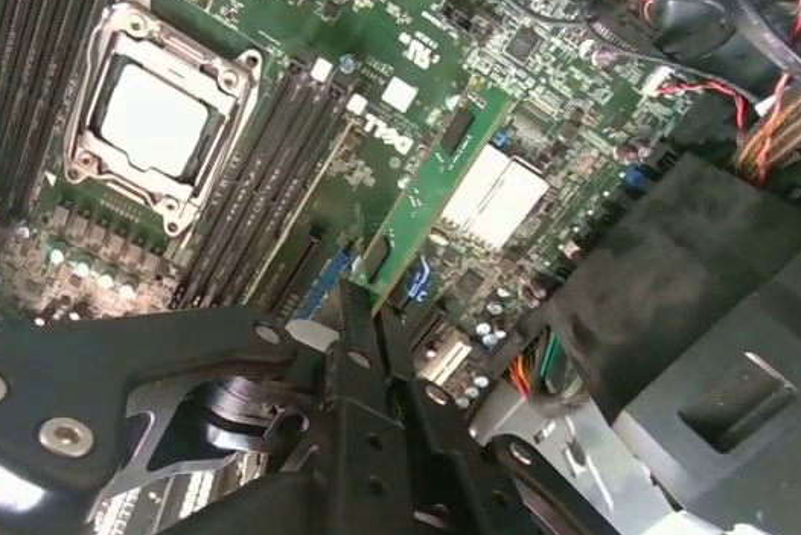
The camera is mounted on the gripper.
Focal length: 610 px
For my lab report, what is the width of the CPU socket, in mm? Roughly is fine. 77 millimetres
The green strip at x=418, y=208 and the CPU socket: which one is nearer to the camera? The green strip
